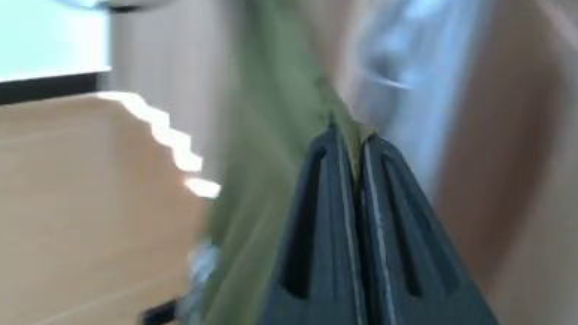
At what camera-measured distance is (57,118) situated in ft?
5.934

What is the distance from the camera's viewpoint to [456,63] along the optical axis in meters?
0.503

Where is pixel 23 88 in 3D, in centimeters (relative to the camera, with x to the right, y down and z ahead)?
(-101.4, -28.2, 189.8)

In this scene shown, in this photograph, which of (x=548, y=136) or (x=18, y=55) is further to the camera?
(x=18, y=55)

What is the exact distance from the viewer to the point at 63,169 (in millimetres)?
1559

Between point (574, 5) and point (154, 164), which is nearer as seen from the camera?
point (574, 5)

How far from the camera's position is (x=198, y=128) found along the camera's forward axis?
1328mm

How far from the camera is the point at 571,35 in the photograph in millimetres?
610

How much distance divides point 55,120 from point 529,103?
1.648m

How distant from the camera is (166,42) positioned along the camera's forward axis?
1332 mm

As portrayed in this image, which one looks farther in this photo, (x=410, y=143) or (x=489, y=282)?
(x=489, y=282)

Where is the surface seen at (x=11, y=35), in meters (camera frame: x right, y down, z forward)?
(-1.007, -0.463, 1.805)

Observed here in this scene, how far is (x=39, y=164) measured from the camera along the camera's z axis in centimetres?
156.9

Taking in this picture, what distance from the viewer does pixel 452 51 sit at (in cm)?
50.0

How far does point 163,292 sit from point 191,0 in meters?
0.694

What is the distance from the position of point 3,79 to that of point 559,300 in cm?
194.3

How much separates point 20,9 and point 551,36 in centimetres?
178.5

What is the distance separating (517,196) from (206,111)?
0.815m

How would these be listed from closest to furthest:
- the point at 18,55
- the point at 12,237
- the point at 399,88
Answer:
the point at 399,88 → the point at 12,237 → the point at 18,55

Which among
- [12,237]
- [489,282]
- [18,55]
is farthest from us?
[18,55]

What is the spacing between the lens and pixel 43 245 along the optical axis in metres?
1.276

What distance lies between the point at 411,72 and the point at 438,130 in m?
0.072

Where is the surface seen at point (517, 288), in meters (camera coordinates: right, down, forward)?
(0.378, 0.208, 0.771)
